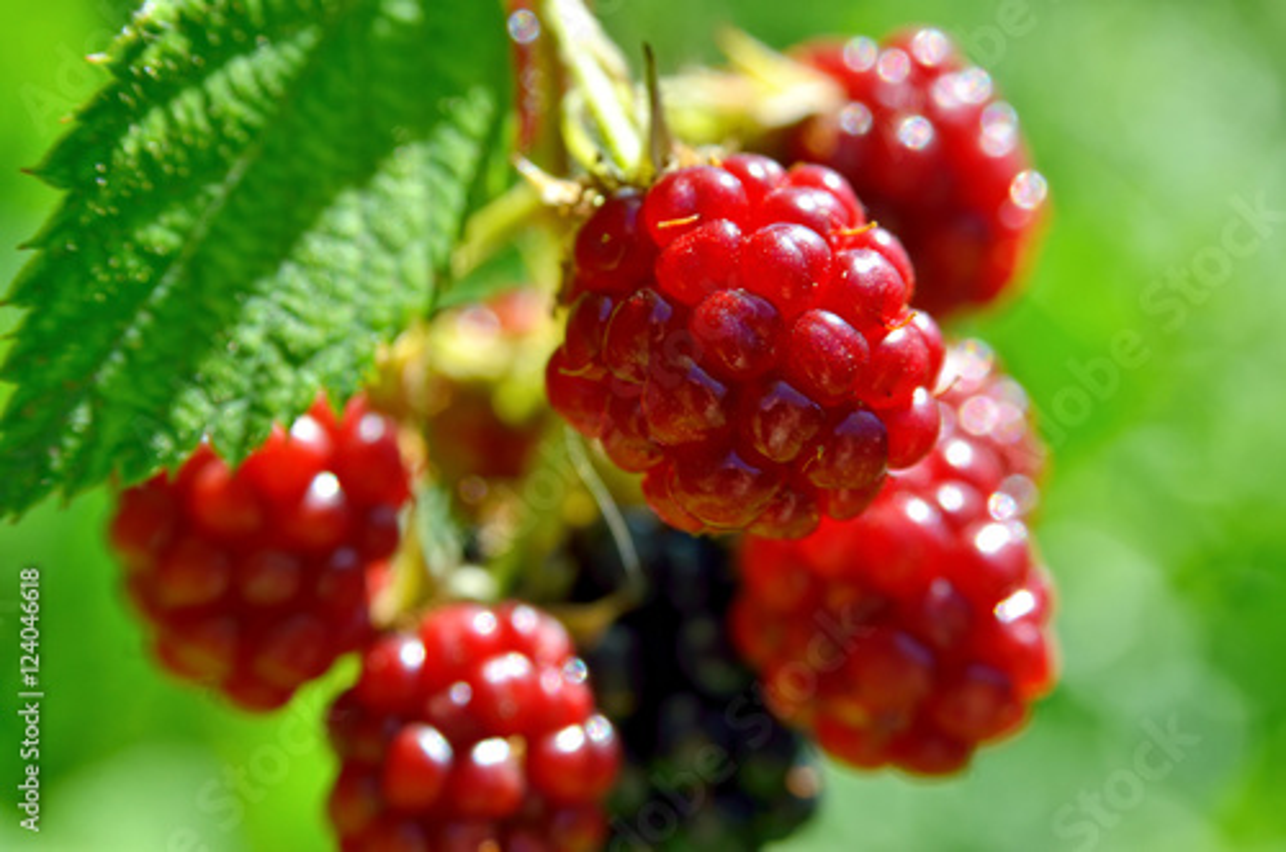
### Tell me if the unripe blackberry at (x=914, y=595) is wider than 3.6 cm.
no

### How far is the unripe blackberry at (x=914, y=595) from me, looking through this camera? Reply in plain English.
The camera is 12.1 cm from the unripe blackberry at (x=914, y=595).

